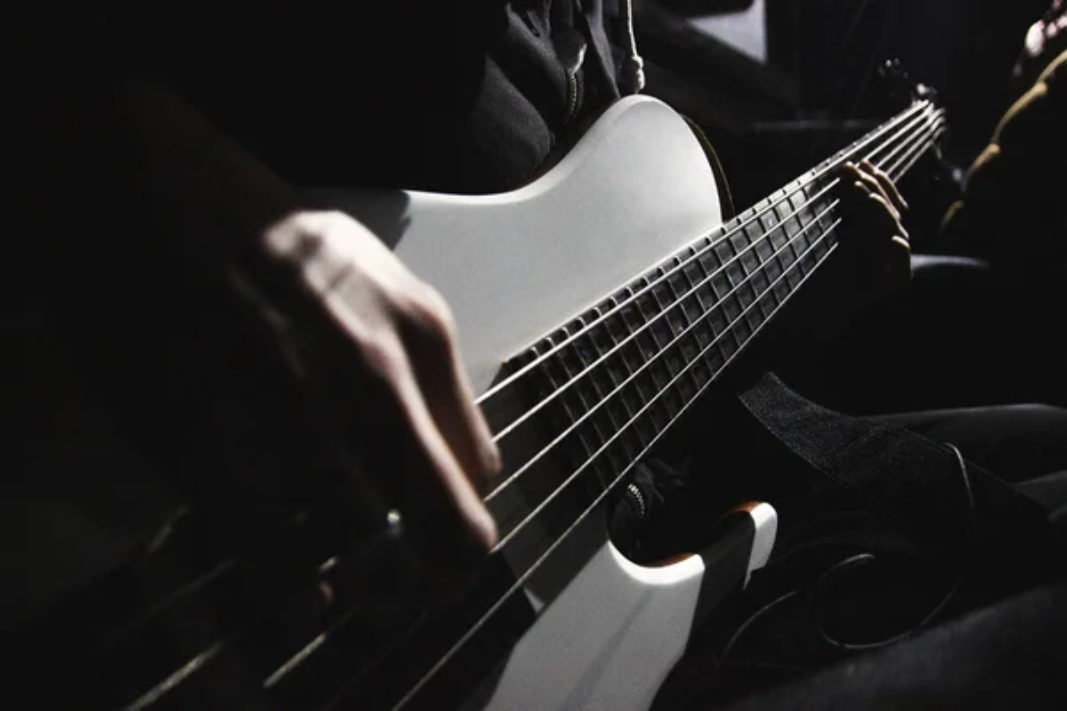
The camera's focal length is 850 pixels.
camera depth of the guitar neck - 568 mm.
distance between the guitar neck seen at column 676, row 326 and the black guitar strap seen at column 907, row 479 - 219 mm.
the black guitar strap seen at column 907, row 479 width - 67 mm.
